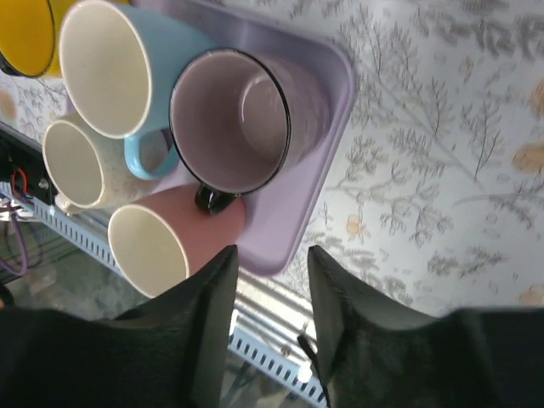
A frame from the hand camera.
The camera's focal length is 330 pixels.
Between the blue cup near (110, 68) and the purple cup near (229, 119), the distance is 9.5 centimeters.
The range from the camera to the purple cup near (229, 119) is 26.9 centimeters.
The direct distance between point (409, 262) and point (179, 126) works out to 20.8 centimeters.
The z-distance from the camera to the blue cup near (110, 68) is 24.7 centimeters.
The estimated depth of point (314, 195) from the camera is 28.1 centimeters.
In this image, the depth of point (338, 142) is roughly 26.6 centimeters.
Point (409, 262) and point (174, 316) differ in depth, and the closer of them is point (174, 316).
